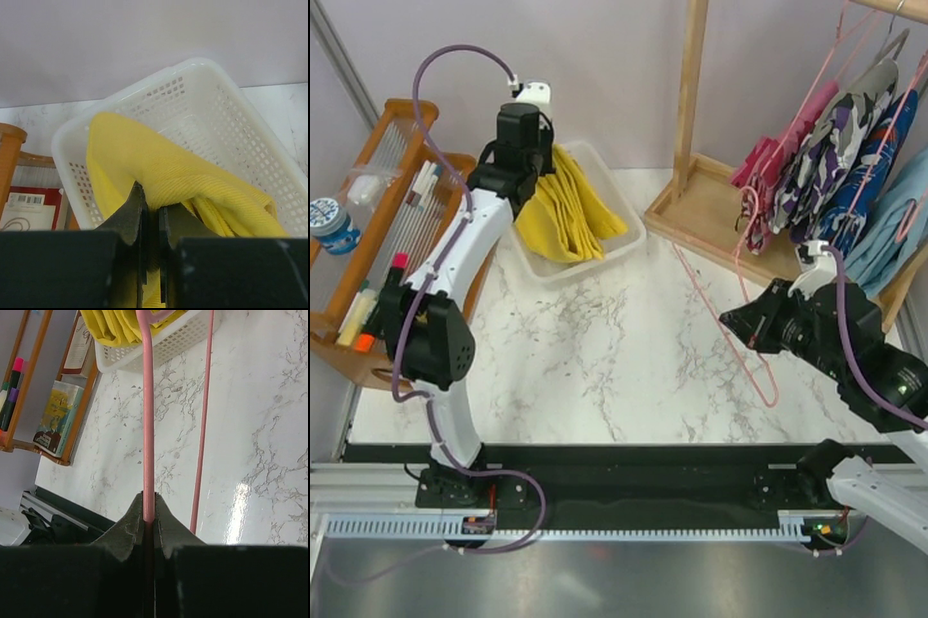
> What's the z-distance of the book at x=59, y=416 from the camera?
Estimated at 68.3 centimetres.
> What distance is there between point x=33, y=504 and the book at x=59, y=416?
They're about 29.8 centimetres apart.
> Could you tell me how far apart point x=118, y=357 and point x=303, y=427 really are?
About 38.7 centimetres.
